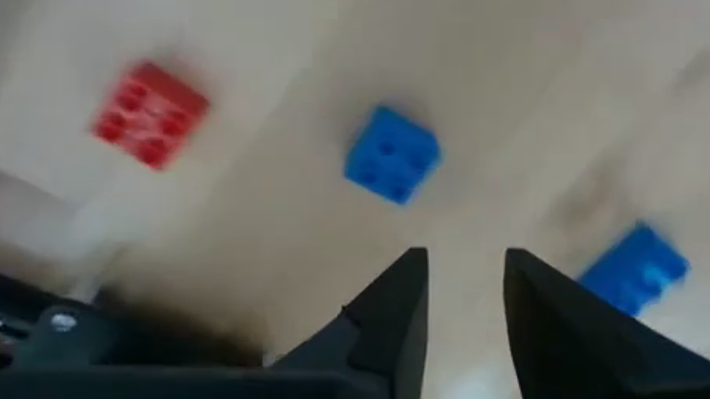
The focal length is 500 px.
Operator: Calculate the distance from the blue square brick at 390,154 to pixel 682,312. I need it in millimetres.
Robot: 233 mm
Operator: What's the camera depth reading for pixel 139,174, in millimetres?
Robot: 243 mm
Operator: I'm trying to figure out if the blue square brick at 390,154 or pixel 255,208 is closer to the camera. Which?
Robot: the blue square brick at 390,154
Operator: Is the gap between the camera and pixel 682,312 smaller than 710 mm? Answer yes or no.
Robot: yes
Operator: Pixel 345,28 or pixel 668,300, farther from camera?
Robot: pixel 668,300
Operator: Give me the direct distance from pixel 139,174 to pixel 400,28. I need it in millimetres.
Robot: 136 mm
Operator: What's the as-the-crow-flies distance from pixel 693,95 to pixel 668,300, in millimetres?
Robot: 140 mm
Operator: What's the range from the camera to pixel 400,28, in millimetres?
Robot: 206 mm
